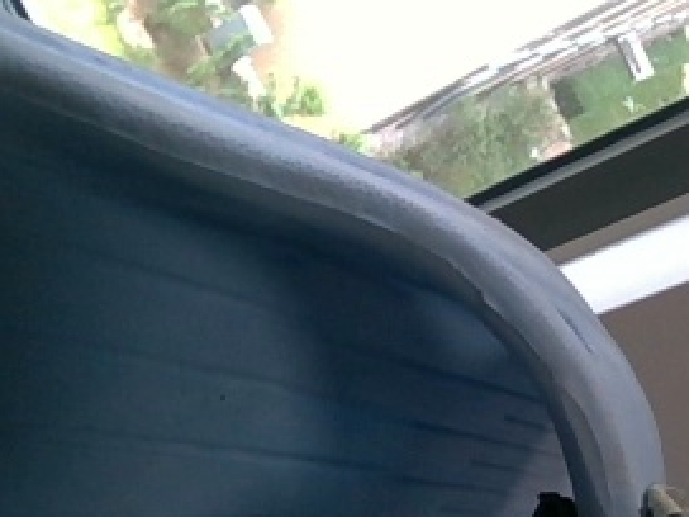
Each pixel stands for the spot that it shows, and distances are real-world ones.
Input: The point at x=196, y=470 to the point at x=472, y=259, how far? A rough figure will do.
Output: 60 millimeters
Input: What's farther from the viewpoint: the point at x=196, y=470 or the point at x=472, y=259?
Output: the point at x=196, y=470
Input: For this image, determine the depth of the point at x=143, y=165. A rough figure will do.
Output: 86 millimeters
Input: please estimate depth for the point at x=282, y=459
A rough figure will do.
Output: 134 millimeters
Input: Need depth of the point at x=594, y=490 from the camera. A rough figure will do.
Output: 83 millimeters
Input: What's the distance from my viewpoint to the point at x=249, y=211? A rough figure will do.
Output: 88 millimeters
